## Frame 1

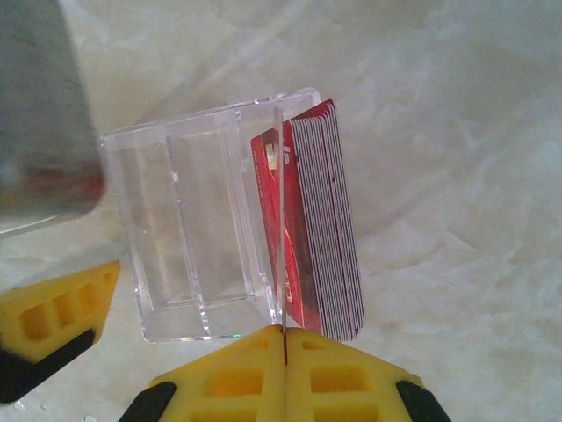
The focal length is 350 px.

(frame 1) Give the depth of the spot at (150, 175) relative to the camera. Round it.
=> 20 centimeters
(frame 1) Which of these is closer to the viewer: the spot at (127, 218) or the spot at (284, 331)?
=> The spot at (284, 331)
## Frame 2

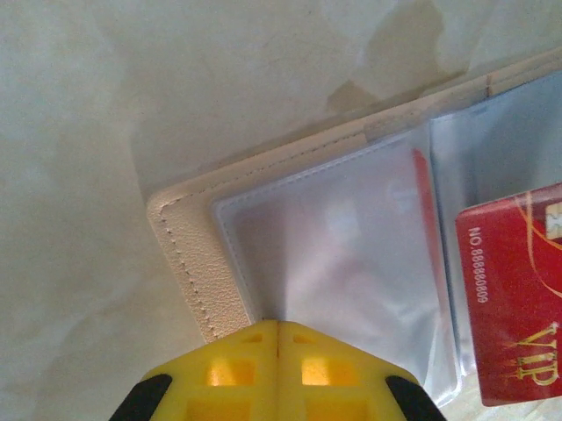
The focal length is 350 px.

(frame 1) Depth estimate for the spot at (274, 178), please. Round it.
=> 15 centimeters
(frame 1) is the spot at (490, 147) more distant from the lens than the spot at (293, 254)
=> Yes
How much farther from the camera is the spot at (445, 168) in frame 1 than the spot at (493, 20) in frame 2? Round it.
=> 10 centimeters
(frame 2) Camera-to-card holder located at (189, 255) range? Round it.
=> 9 centimeters
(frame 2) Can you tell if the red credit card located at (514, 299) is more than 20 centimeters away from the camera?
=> No
